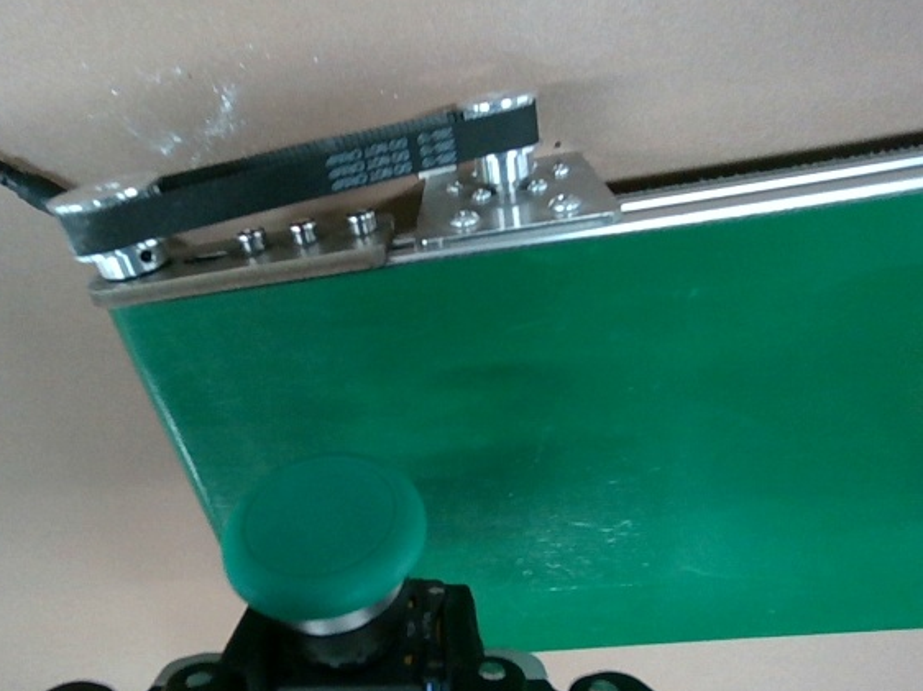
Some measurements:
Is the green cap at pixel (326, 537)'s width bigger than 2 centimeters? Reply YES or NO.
YES

